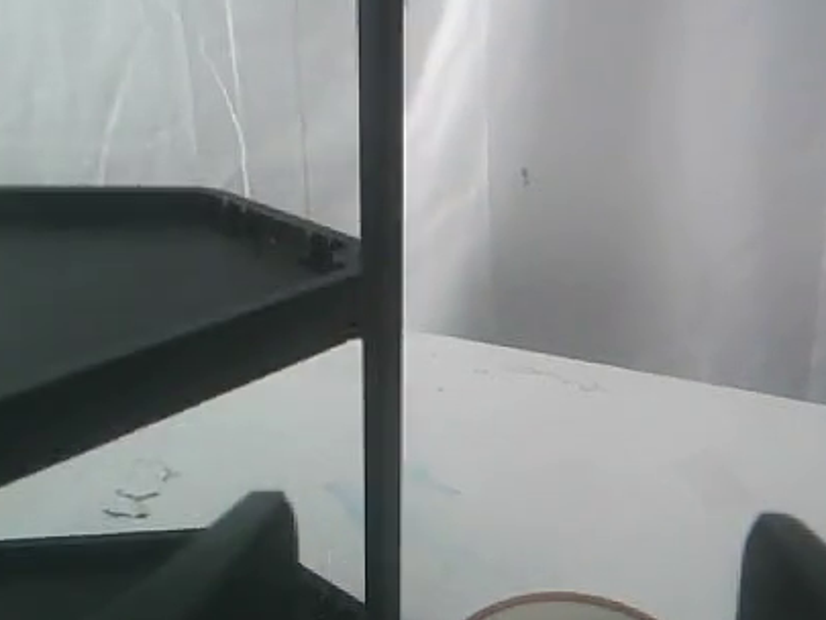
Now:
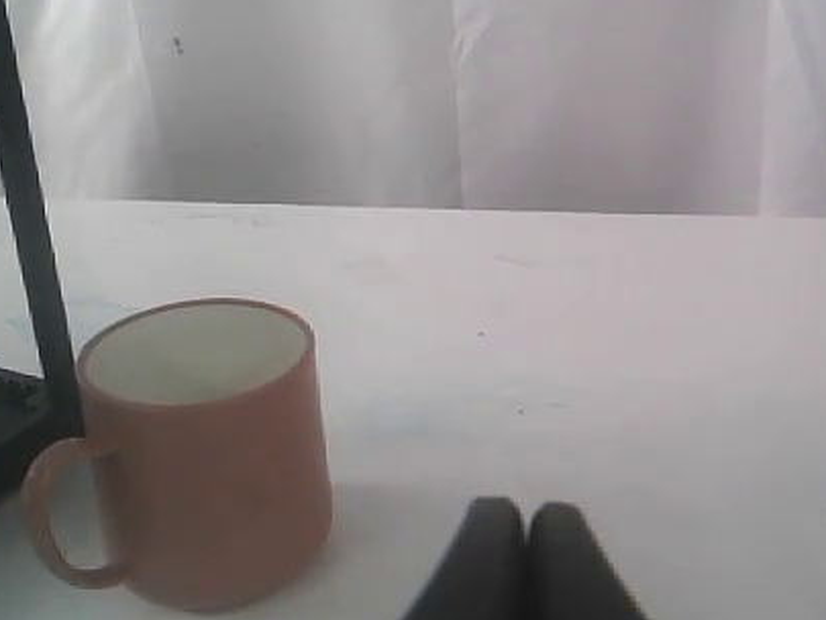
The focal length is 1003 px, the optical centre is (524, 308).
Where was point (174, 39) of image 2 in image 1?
[522, 169]
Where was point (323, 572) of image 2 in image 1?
out of view
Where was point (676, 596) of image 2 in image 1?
out of view
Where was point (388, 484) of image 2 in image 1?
out of view
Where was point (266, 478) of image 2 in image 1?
out of view
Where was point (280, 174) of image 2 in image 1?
[606, 319]
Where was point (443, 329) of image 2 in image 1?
hidden
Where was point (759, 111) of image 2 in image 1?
out of view
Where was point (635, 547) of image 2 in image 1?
out of view
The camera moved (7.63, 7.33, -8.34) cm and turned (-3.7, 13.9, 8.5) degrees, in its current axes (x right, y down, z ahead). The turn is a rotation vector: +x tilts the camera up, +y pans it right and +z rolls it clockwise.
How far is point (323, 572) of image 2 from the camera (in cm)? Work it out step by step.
Match in image 1: out of view, so can't triangulate
Depth by eye ~ 38.4 cm
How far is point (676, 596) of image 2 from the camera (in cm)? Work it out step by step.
Match in image 1: out of view, so can't triangulate
Depth by eye ~ 37.6 cm
